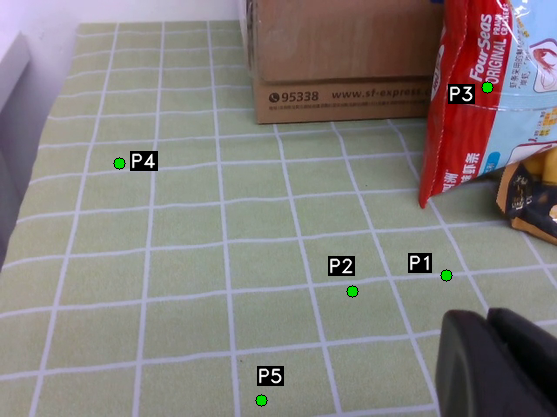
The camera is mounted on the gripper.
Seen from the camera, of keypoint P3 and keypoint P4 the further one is keypoint P4.
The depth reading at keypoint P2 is 0.309 m.
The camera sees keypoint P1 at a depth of 0.321 m.
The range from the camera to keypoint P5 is 0.258 m.
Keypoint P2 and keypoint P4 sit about 0.201 m from each other.
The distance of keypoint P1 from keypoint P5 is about 0.138 m.
